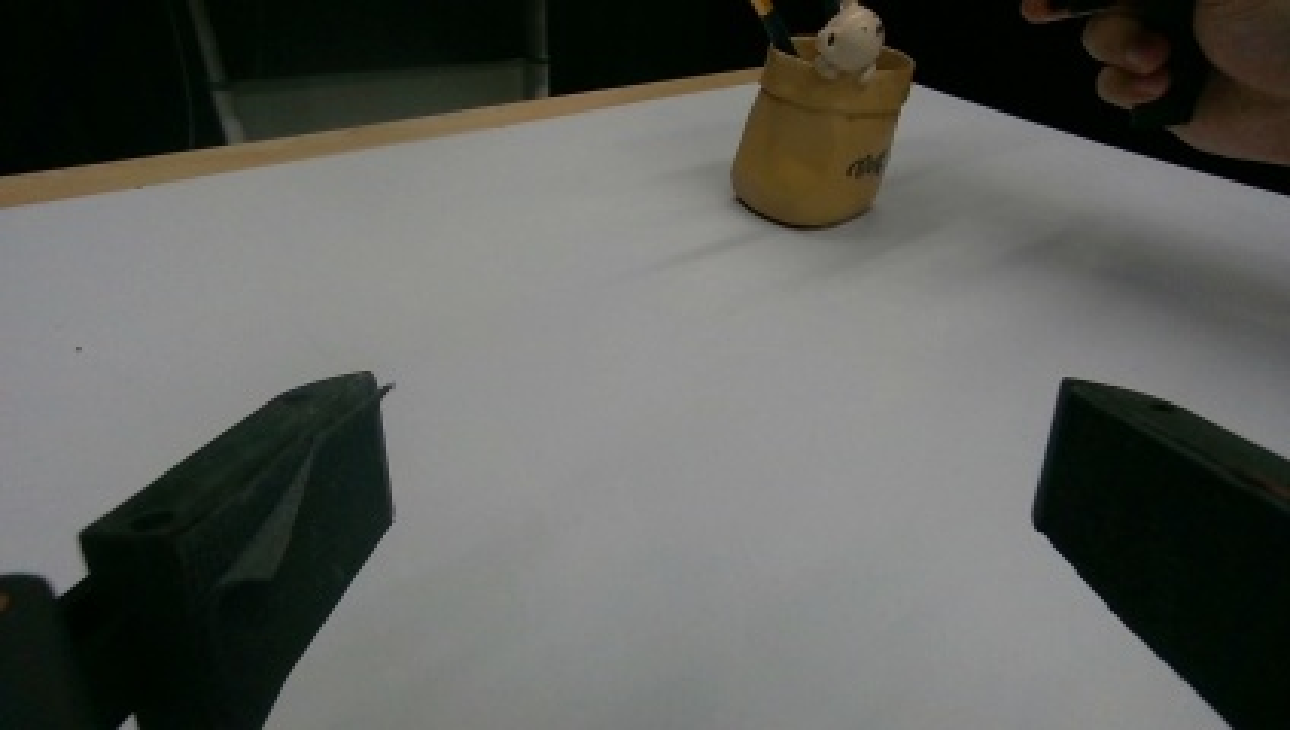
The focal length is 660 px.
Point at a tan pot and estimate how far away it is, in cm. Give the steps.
Location: (813, 156)
Edges: (753, 110), (890, 152)
Span in the image = √((890 − 753)² + (152 − 110)²) = 143 px
Actual span ≈ 7.3 cm
Distance = focal length × actual span ÷ span in the image = 660 × 7.3 ÷ 143 = 33.7 cm
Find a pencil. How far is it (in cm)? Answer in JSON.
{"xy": [786, 38], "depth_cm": 31.2}
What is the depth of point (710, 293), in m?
0.29
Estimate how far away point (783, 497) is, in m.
0.20
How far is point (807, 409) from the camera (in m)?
0.23
